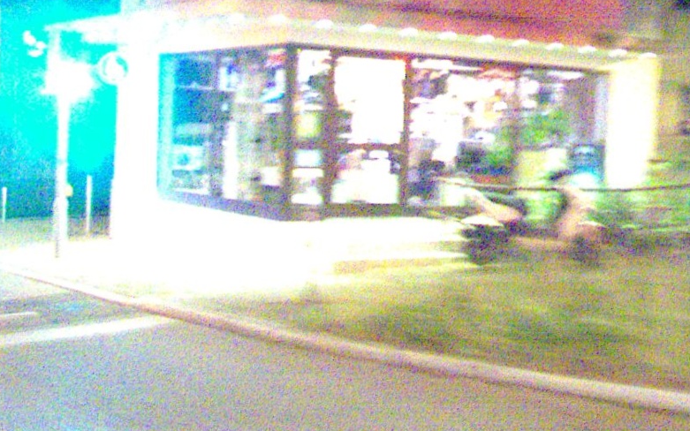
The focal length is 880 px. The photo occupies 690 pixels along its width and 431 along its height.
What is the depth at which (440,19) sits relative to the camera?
10.6 metres

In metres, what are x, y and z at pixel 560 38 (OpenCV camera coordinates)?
(2.81, -2.25, 11.19)

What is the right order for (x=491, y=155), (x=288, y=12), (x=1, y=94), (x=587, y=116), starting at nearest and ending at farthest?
1. (x=288, y=12)
2. (x=491, y=155)
3. (x=587, y=116)
4. (x=1, y=94)

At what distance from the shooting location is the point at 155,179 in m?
14.6

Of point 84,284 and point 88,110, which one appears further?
point 88,110

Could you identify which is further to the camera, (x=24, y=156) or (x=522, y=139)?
(x=24, y=156)

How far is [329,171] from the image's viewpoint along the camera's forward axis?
13.0 meters

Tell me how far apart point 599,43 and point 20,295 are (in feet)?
24.8

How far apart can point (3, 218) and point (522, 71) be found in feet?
43.6

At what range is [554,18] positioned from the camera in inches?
492

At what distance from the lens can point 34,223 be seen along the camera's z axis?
68.2ft

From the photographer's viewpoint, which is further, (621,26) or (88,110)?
(88,110)

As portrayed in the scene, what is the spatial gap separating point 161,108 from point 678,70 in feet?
27.8

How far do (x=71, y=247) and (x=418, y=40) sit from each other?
645cm

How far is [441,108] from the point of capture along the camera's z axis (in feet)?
53.7

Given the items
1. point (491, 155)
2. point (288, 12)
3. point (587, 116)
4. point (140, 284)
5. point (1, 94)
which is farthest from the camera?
point (1, 94)

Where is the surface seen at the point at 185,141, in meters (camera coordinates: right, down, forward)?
(-2.47, -1.18, 14.96)

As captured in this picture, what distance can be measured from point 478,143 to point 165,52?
4974 mm

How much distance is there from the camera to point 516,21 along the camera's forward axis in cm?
1232

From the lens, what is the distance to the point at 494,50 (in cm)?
1222

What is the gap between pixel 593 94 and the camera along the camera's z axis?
14.6m

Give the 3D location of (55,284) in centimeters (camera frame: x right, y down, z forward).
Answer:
(-329, 75, 1130)

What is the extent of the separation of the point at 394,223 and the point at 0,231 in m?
10.1
